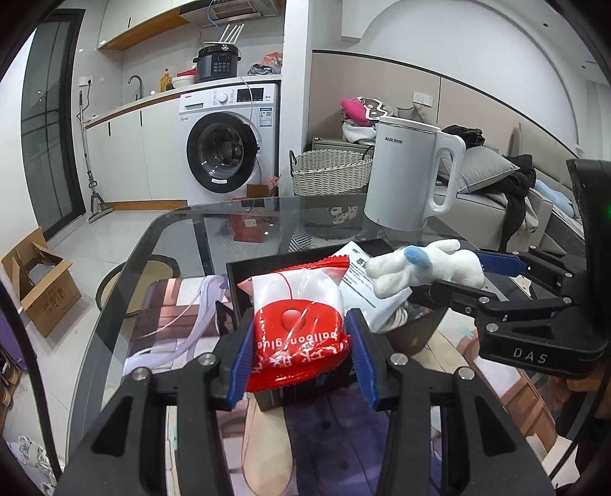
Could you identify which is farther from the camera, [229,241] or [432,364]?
[229,241]

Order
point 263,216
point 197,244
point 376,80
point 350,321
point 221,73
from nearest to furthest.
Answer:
point 350,321 < point 197,244 < point 263,216 < point 221,73 < point 376,80

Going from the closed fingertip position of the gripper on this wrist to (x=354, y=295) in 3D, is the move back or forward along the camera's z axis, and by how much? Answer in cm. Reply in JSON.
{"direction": "forward", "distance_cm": 7.3}

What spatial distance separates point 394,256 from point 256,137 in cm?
123.9

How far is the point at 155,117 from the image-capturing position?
1.150 m

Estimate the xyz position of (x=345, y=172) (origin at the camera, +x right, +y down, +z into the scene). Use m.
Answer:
(0.194, -0.385, 1.057)

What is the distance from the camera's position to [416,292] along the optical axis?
212 mm

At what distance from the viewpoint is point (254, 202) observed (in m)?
0.550

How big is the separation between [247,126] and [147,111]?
86.0 cm

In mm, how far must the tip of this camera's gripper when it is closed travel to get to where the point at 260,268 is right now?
104

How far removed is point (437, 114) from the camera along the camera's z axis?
4.663 feet

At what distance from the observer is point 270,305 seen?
0.360 feet

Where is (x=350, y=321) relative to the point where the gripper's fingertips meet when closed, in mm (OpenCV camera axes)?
(22, -3, -25)

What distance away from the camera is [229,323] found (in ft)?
0.588

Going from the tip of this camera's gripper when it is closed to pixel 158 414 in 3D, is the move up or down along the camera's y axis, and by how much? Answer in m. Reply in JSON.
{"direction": "down", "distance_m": 0.019}

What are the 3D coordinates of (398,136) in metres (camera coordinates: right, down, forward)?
(0.170, -0.212, 0.363)

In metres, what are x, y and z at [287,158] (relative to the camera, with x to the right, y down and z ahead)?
(-0.096, -0.545, 1.266)

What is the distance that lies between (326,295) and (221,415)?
0.478ft

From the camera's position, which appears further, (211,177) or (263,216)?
(211,177)

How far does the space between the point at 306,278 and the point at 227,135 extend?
1.374m

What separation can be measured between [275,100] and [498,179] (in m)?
1.383

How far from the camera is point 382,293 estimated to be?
5.44 inches

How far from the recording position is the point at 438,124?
4.802 ft

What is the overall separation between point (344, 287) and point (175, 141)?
5.147 ft

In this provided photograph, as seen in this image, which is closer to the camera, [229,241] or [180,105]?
[229,241]

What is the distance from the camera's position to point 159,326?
0.223m

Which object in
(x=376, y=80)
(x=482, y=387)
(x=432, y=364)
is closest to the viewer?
(x=482, y=387)
